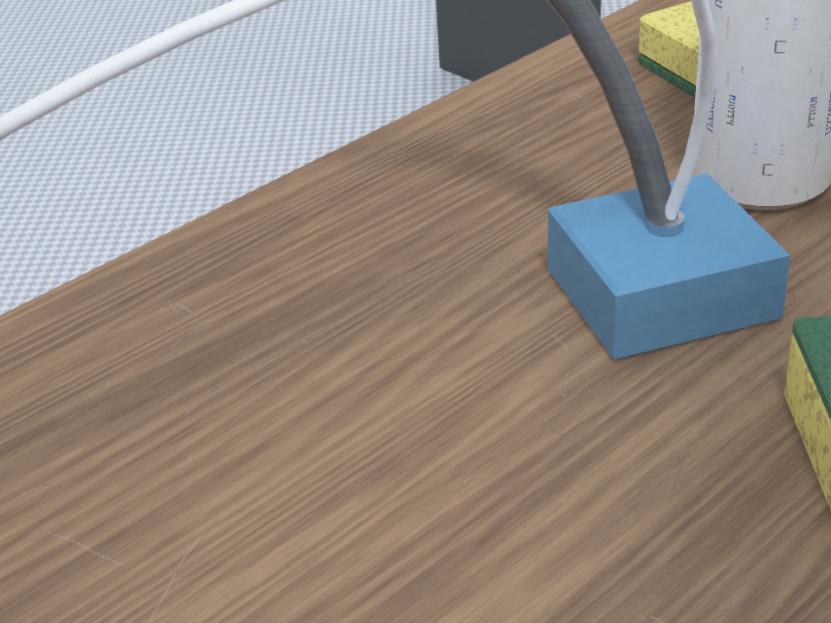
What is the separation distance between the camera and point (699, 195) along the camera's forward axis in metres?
0.575

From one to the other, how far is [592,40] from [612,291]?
10.0cm

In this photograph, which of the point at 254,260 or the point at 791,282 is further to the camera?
the point at 254,260

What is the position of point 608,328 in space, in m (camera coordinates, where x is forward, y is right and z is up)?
(0.537, 0.076, -0.007)

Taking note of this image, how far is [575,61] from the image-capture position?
765mm

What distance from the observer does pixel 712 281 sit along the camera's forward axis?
1.749ft

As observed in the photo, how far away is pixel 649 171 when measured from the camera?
54.7cm

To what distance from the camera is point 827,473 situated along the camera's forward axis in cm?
46.6

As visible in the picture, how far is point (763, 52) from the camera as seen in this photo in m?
0.576

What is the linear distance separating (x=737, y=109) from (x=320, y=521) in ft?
0.866

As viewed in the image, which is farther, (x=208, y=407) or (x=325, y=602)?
(x=208, y=407)

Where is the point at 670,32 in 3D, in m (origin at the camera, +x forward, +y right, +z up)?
(0.721, 0.134, 0.147)

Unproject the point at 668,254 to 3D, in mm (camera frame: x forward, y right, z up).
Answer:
(540, 100, 22)

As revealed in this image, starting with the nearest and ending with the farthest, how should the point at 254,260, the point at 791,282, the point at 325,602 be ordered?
the point at 325,602 < the point at 791,282 < the point at 254,260

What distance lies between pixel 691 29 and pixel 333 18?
2.411 m

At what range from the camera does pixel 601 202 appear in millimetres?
575

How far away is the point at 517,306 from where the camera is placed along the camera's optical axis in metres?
0.576

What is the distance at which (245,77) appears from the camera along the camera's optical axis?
9.309 feet

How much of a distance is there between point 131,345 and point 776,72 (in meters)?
0.294

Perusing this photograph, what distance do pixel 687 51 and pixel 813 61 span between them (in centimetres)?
13.8

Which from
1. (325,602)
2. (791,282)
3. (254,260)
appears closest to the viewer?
(325,602)

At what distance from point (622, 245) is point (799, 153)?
0.111 metres

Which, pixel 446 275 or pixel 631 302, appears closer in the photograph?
pixel 631 302
